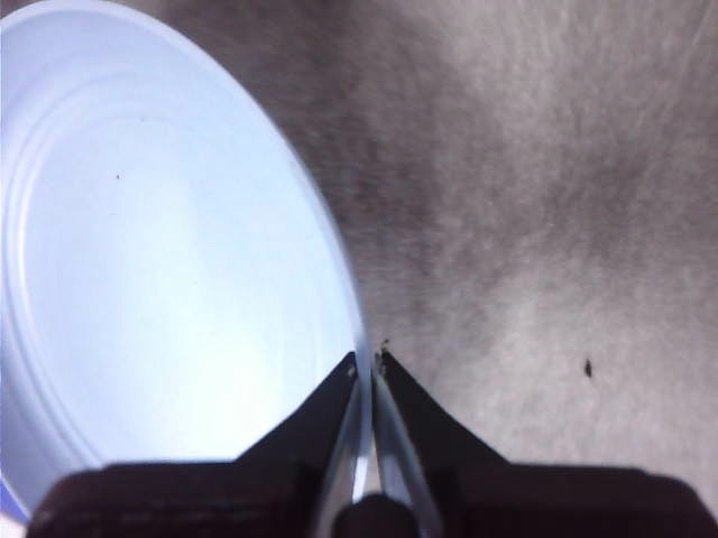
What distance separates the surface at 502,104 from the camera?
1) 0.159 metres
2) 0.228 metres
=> 1
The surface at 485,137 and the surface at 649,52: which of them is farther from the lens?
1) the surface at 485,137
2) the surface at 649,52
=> 1
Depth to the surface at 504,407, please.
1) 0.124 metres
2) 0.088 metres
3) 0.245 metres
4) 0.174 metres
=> 4
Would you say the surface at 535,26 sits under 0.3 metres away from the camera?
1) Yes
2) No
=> 1
